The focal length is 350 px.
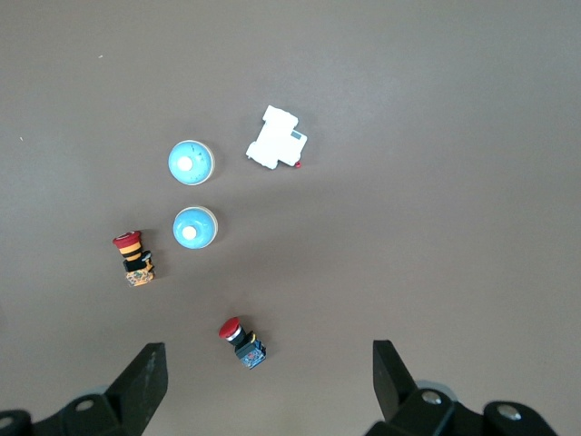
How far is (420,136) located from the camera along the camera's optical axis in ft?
1.674

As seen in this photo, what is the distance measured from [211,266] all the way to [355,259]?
225 millimetres

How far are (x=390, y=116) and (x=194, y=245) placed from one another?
0.338 meters

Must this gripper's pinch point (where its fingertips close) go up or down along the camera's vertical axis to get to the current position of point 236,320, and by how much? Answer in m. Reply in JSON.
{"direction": "down", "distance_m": 0.099}

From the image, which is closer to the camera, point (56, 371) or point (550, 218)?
point (550, 218)

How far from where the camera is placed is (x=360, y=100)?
1.638 ft

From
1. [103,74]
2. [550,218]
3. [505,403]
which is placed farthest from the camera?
[550,218]

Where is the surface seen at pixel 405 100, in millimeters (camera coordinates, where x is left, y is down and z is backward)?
(-161, -170, -500)

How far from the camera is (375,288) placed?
55.7cm

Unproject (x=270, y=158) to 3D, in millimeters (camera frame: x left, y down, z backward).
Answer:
(30, -83, -481)

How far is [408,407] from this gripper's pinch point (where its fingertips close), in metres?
0.077

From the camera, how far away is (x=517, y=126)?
509 millimetres

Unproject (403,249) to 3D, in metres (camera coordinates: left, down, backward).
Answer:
(-0.172, 0.046, -0.544)

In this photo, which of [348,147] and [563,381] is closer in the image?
[348,147]

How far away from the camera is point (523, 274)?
556 millimetres

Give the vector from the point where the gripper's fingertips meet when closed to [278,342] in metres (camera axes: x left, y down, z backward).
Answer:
(0.012, 0.142, -0.410)

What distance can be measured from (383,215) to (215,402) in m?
0.422

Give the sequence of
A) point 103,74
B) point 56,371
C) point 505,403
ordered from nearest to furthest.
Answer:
point 505,403
point 103,74
point 56,371

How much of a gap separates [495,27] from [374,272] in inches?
15.26

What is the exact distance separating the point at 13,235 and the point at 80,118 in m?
0.212

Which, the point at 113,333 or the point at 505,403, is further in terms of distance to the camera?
the point at 113,333

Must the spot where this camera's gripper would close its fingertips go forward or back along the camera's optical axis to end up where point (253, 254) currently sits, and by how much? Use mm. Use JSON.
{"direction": "forward", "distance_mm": 380}

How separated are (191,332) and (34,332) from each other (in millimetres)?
255

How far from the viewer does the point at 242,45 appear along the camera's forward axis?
19.02 inches

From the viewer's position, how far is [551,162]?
0.520m

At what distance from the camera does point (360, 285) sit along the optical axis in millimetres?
555

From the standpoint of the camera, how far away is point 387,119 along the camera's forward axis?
505 millimetres
